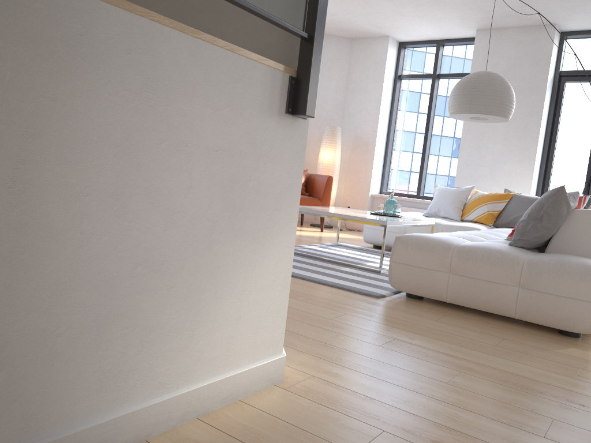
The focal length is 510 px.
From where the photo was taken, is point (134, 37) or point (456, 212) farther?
point (456, 212)

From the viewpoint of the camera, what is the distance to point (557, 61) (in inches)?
265

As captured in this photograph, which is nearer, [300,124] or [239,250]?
[239,250]

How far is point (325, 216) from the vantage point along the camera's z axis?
4.54 m

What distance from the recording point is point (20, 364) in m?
1.04

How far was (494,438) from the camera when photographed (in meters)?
1.55

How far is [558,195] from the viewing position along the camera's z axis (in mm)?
3114

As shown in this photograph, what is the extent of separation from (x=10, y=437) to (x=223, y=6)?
133cm

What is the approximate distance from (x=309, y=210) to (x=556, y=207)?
82.3 inches

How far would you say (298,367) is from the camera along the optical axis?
6.38 feet

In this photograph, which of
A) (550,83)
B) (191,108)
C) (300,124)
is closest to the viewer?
(191,108)

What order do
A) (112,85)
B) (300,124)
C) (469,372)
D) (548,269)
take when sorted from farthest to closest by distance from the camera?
1. (548,269)
2. (469,372)
3. (300,124)
4. (112,85)

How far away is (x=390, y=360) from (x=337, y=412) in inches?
23.9

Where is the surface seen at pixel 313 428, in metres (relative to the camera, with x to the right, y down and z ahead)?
(0.05, 0.60, 1.49)

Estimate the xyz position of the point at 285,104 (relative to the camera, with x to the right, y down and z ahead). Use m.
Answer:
(-0.03, -0.37, 1.61)

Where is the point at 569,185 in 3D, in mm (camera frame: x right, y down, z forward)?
(3621, -477, 6768)

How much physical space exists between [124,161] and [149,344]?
47 cm

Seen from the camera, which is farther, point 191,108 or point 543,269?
point 543,269

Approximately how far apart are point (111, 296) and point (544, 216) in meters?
2.82

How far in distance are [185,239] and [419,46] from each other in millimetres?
7464

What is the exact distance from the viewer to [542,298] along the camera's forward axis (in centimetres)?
288

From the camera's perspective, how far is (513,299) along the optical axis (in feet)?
9.77

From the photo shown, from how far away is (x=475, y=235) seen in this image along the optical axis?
4.02 metres
